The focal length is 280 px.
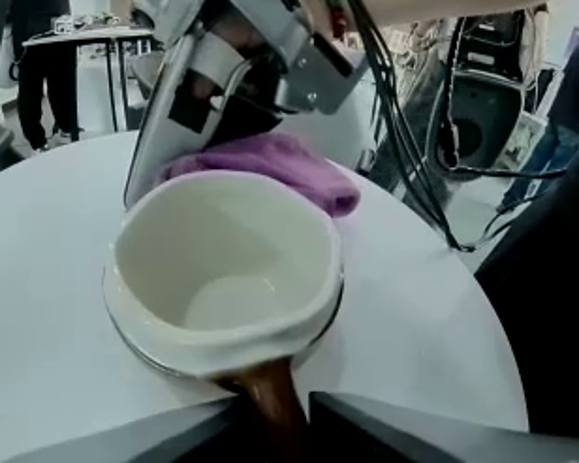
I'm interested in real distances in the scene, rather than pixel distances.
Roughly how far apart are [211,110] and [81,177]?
0.178 m

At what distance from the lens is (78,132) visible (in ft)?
5.161

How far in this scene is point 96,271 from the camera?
0.168 meters

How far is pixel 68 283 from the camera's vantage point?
0.512 feet

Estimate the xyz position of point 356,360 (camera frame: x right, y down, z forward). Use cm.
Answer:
(4.2, 7.9, 16.3)

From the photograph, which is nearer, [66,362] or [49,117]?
[66,362]

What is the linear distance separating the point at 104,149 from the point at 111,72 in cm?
175.7

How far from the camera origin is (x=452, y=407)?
154mm

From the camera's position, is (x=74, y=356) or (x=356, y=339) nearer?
(x=74, y=356)

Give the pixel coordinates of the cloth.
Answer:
[311, 174]

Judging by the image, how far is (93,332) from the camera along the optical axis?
0.139m

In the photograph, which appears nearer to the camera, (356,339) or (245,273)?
(245,273)

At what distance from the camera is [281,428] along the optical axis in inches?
3.30

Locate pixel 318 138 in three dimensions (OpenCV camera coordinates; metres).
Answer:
(0.075, -0.242, 0.725)

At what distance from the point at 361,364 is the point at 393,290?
73 mm

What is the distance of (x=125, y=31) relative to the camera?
115.1 cm

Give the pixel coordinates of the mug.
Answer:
[226,271]

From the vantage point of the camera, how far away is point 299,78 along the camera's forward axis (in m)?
0.166
